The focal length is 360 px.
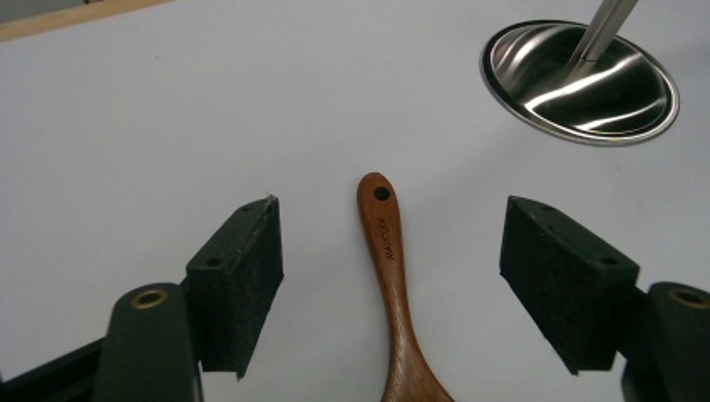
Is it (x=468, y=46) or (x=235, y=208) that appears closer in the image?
(x=235, y=208)

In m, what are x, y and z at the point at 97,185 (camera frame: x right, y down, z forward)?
(-0.159, -0.010, 0.224)

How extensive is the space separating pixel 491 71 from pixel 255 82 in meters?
0.181

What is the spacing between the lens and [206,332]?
0.229 ft

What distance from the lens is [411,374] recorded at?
16.2 centimetres

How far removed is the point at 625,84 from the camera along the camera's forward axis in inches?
10.61

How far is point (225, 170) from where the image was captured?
230mm

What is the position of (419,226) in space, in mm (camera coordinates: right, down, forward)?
(37, 15, 209)

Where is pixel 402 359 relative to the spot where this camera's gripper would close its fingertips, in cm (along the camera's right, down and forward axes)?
(1.2, 6.5, 5.2)

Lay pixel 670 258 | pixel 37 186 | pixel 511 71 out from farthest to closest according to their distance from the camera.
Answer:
pixel 511 71, pixel 37 186, pixel 670 258

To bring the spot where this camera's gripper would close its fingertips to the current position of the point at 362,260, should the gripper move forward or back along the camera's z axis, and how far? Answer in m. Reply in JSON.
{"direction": "forward", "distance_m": 0.084}

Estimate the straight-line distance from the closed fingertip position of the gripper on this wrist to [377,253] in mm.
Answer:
81

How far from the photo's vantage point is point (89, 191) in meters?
0.221

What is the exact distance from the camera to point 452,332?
0.584ft

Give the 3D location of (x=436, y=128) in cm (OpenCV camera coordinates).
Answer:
(5.6, -5.1, 25.1)

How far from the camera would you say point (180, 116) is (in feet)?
0.842

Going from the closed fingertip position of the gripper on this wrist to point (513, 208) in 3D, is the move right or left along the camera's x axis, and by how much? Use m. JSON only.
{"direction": "right", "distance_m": 0.032}

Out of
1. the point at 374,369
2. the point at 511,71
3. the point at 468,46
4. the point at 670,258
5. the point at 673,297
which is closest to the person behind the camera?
the point at 673,297

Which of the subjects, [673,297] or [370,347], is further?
[370,347]

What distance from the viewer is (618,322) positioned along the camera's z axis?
0.068 m

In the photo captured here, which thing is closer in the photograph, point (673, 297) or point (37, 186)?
point (673, 297)

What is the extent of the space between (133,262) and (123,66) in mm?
179

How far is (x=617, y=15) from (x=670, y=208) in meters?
0.134

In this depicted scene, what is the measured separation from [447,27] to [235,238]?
1.005 feet

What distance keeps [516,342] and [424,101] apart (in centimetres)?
17.0

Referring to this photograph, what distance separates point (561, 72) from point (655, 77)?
7.3 centimetres

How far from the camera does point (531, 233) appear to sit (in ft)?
0.287
